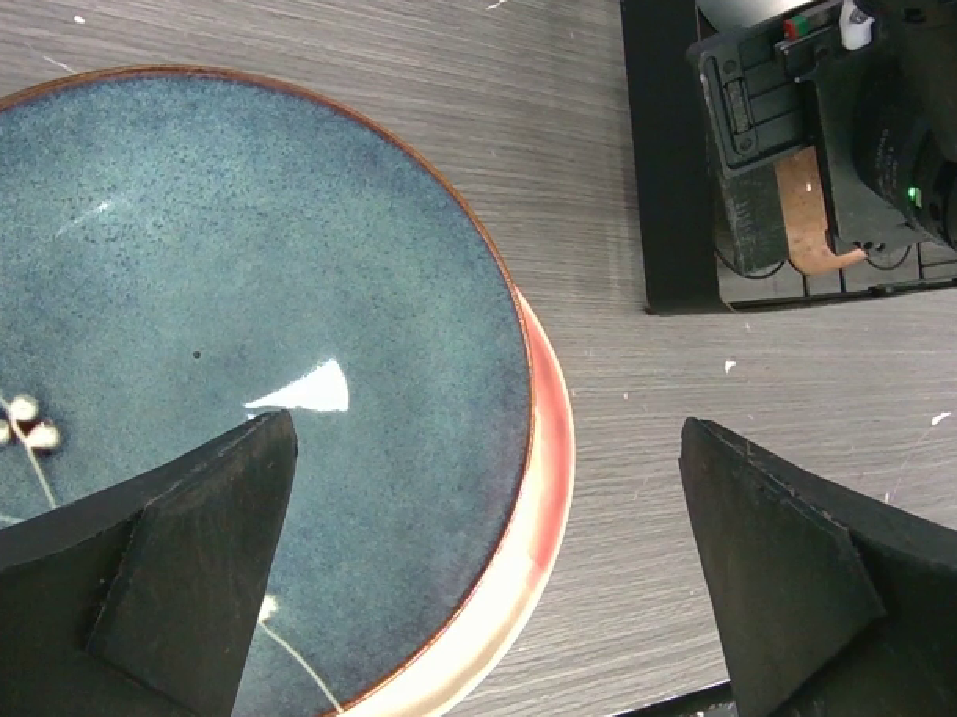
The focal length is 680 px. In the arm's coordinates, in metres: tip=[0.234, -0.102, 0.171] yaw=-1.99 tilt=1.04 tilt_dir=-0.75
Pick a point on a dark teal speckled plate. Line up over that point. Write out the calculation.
Dark teal speckled plate: at (195, 258)
Where the gripper would land: (344, 417)
Gap right in the picture ~ -0.051 m
Gap up in the picture ~ 0.053 m
Picture right, in the arm's axes = (cos(yaw), sin(yaw)) = (cos(-1.99), sin(-1.99)) = (-0.407, -0.913)
Picture up, in the arm's axes = (-sin(yaw), cos(yaw)) = (0.913, -0.407)
Move = gap right * picture right + gap up * picture up = -0.051 * (-0.407, -0.913) + 0.053 * (0.913, -0.407) = (0.069, 0.025) m
Target = tip + move = (0.234, -0.102) + (0.069, 0.025) = (0.303, -0.077) m
Distance to move = sqrt(0.069**2 + 0.025**2) = 0.073 m
Already lined up (within 0.02 m)? 0.073 >= 0.02, so no
